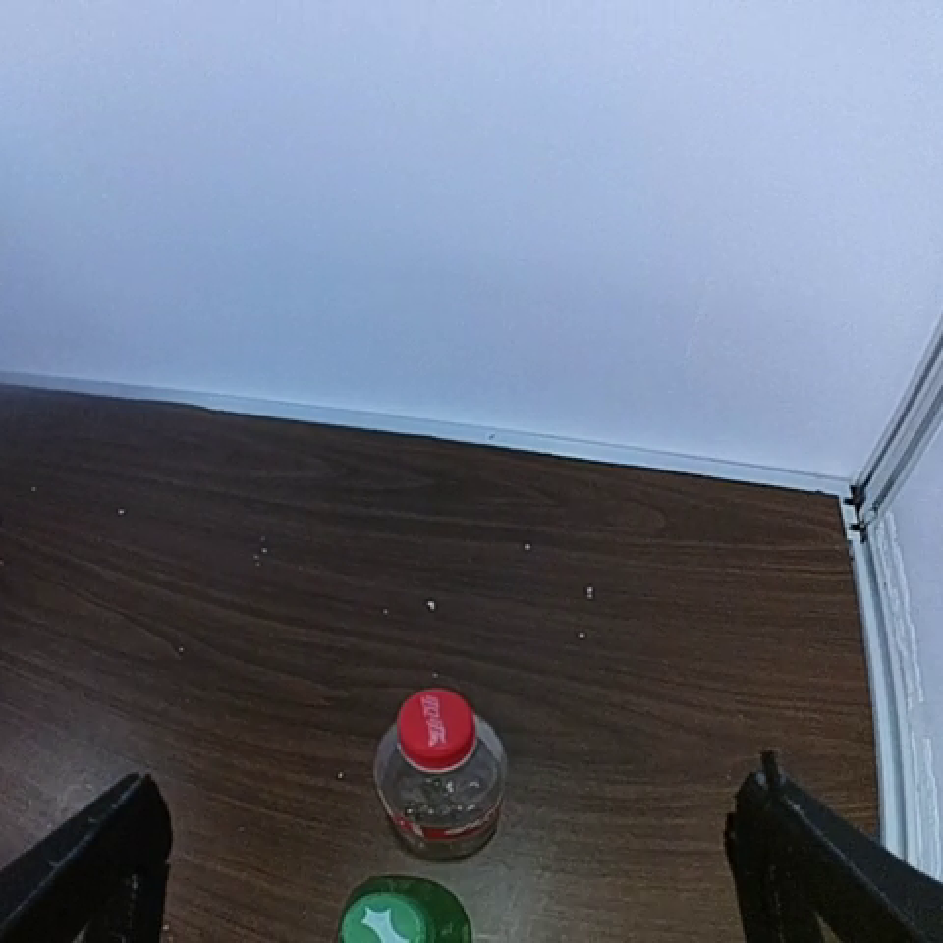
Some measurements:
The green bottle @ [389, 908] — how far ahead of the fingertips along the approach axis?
5.3 cm

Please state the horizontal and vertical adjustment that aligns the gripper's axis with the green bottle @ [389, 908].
Left: 1.9 cm / down: 12.6 cm

